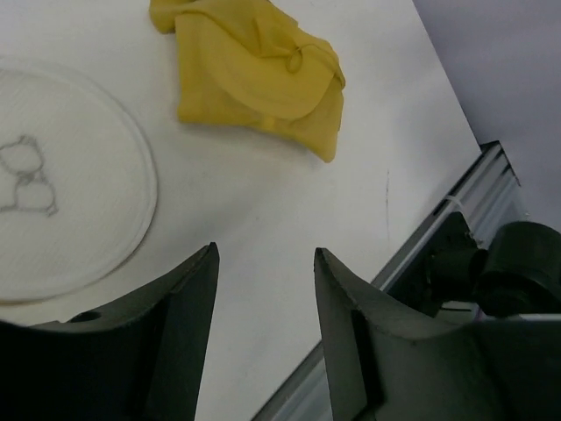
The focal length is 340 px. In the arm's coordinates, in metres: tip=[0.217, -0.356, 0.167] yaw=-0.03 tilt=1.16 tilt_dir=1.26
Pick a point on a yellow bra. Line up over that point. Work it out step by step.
Yellow bra: pixel (254, 72)
Where the gripper would land: (170, 264)
Error right in the picture: about 0.047 m
Error up in the picture: about 0.165 m
Picture right, in the arm's axes = (cos(yaw), sin(yaw)) = (cos(-0.03), sin(-0.03)) = (1.000, -0.030)
Picture up, in the arm's axes = (-sin(yaw), cos(yaw)) = (0.030, 1.000)
Move = error right * picture right + error up * picture up = 0.047 * (1.000, -0.030) + 0.165 * (0.030, 1.000) = (0.052, 0.164) m
New position = tip + move = (0.217, -0.356) + (0.052, 0.164) = (0.269, -0.192) m
Length of the move = sqrt(0.052^2 + 0.164^2) = 0.172 m
Lined up to begin with (within 0.02 m)? 0.172 >= 0.02, so no
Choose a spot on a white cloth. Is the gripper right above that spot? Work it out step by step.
White cloth: pixel (79, 174)
Where the gripper would land: (170, 264)
Error right in the picture: about -0.071 m
Error up in the picture: about 0.060 m
Picture right, in the arm's axes = (cos(yaw), sin(yaw)) = (cos(-0.03), sin(-0.03)) = (1.000, -0.030)
Picture up, in the arm's axes = (-sin(yaw), cos(yaw)) = (0.030, 1.000)
Move = error right * picture right + error up * picture up = -0.071 * (1.000, -0.030) + 0.060 * (0.030, 1.000) = (-0.069, 0.062) m
New position = tip + move = (0.217, -0.356) + (-0.069, 0.062) = (0.148, -0.294) m
Length of the move = sqrt((-0.069)^2 + 0.062^2) = 0.093 m
Lined up (within 0.02 m)? 0.093 >= 0.02, so no
